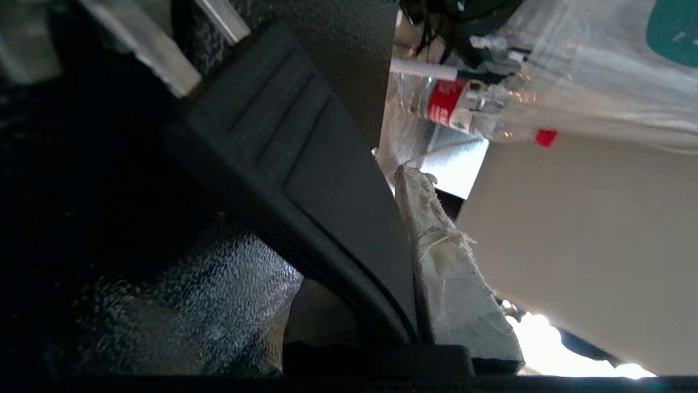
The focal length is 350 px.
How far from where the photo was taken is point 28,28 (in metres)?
0.112

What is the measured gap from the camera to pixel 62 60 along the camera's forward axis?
124 millimetres

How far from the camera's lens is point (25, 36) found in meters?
0.112

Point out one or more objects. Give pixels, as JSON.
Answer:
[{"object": "black handle", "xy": [305, 180]}]
